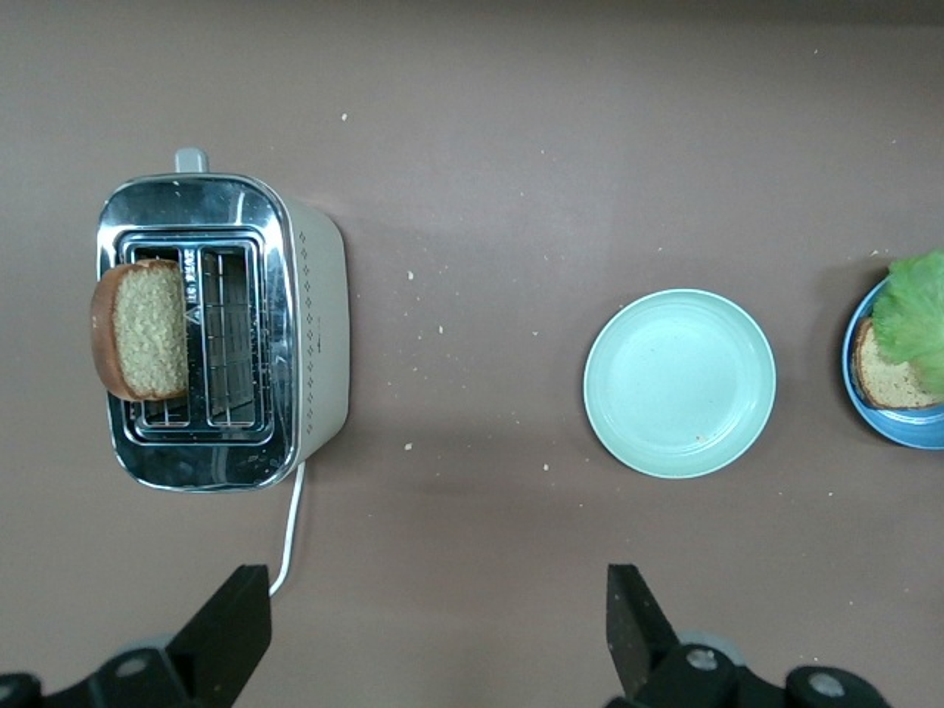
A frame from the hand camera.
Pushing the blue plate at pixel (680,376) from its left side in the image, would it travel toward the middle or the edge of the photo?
the edge

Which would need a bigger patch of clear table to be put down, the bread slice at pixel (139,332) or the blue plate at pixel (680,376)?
the blue plate

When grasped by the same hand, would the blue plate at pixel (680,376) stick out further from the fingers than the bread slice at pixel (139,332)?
yes

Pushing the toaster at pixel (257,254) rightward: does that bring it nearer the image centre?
yes

